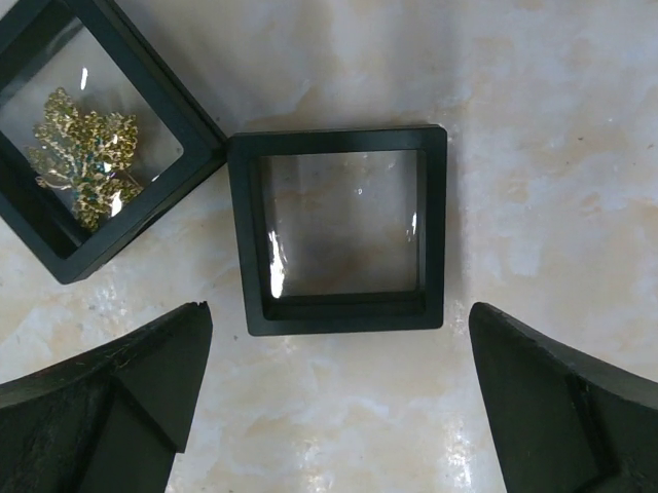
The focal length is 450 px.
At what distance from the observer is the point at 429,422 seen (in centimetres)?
19.0

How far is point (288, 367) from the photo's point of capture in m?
0.185

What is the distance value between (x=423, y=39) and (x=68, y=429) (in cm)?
14.3

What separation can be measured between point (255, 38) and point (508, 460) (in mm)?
148

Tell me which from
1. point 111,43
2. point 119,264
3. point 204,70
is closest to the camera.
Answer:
point 111,43

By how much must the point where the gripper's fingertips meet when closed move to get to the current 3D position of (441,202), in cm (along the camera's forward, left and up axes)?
(-0.5, -3.4, 3.6)

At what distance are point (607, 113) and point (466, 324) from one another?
0.092m

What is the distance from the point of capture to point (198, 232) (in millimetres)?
169

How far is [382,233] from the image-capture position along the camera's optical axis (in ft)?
0.545

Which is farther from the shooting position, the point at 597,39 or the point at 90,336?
the point at 90,336

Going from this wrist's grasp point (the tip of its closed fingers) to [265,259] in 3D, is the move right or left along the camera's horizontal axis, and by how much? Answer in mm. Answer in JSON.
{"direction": "left", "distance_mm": 25}

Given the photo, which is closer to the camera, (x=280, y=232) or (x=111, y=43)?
(x=111, y=43)

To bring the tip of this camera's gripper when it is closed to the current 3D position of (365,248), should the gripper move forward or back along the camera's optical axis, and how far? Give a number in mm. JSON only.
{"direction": "forward", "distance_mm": 19}

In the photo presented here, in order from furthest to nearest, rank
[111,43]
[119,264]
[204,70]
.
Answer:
1. [119,264]
2. [204,70]
3. [111,43]

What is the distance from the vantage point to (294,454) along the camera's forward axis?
198mm

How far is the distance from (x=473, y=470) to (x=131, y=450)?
0.158 meters

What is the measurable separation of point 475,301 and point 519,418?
0.237ft

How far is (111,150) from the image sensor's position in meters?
0.148

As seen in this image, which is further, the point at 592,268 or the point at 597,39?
the point at 592,268

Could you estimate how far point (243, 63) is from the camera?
0.496 ft

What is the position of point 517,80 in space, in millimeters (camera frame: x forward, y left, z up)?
(149, -65, 57)

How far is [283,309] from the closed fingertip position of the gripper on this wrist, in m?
0.024

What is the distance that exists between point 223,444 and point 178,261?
86 mm

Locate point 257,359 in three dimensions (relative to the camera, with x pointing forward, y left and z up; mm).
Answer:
(184, 29, -47)

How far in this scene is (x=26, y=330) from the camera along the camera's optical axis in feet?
0.604

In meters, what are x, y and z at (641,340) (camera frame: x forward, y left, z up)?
(0.175, -0.128, -0.039)

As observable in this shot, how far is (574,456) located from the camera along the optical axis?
79 mm
